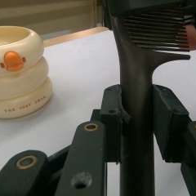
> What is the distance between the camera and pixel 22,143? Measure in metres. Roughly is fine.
0.22m
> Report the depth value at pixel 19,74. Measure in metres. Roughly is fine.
0.22m
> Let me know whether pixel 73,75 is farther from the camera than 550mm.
No
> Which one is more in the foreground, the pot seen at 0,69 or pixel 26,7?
The pot seen at 0,69
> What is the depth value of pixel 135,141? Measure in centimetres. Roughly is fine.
9cm
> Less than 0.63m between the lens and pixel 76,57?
Yes
